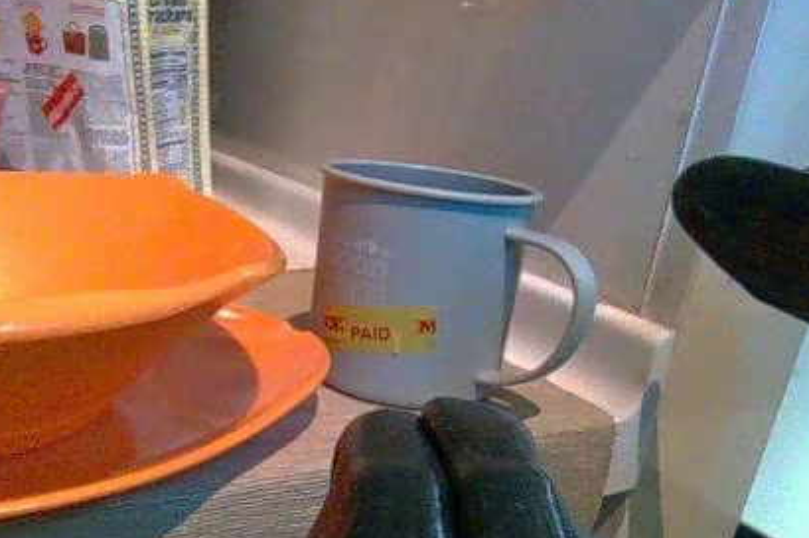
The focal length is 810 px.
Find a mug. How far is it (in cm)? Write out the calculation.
Location: (421, 241)
Edge pixels: (316, 277), (595, 302)
Span in pixels = sqrt((595 - 316)^2 + (302 - 277)^2) = 280 px
True span ≈ 9.8 cm
Distance from the camera = focal length * true span / span in pixels = 810 * 9.8 / 280 = 28.4 cm
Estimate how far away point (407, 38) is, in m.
0.438
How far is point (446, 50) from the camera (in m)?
0.409
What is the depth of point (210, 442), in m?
0.211
